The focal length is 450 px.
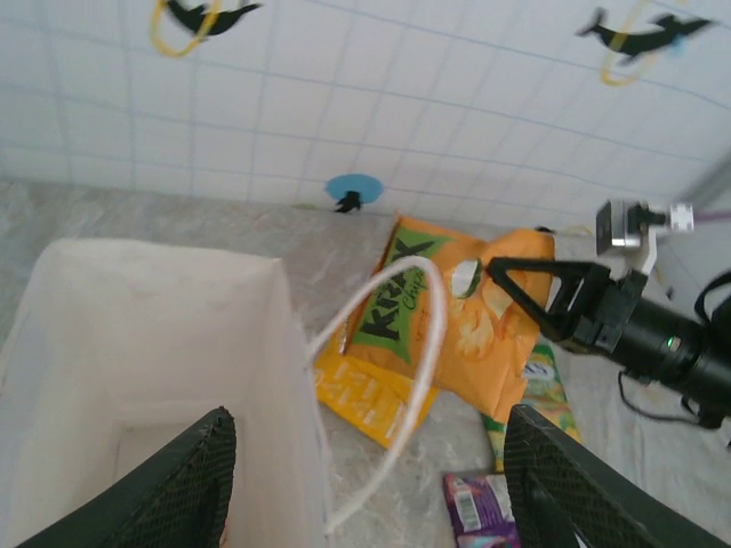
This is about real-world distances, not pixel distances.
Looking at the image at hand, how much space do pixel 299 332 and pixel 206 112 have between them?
0.42 meters

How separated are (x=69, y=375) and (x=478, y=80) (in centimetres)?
54.2

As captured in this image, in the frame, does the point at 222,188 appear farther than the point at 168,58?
Yes

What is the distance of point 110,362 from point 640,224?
413 millimetres

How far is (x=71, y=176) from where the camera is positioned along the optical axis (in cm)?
57.7

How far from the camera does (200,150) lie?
583 millimetres

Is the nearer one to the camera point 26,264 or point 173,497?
point 173,497

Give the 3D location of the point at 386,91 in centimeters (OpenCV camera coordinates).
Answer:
(2.8, -23.2, 56.2)

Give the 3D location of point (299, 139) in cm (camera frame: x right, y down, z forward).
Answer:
(-8.6, -18.2, 59.6)

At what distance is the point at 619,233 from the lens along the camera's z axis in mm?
349

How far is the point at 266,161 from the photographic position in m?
0.62

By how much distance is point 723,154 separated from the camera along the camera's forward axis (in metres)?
0.76

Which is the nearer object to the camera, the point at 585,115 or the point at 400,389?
the point at 400,389

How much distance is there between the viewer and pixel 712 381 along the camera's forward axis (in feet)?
1.02

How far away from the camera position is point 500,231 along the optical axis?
2.584 feet

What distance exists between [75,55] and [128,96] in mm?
60

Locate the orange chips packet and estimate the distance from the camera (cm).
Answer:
(481, 331), 36.2 cm

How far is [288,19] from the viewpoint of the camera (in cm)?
47.3
